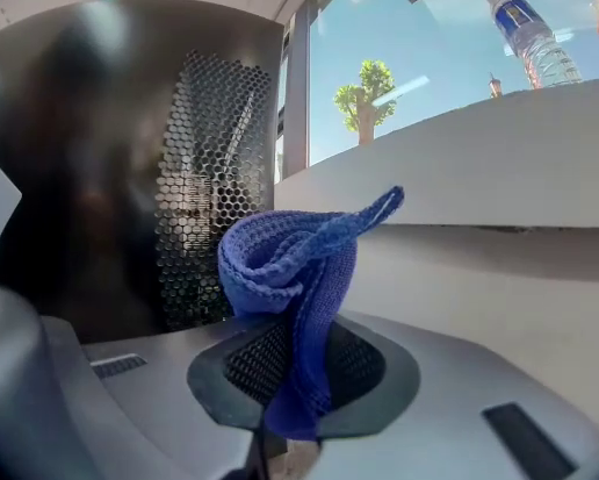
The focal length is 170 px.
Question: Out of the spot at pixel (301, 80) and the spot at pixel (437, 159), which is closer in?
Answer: the spot at pixel (437, 159)

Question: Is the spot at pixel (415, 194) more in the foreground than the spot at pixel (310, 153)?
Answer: yep

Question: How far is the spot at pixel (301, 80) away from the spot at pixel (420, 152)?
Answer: 127.1cm

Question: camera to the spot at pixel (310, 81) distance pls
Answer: 92.5cm

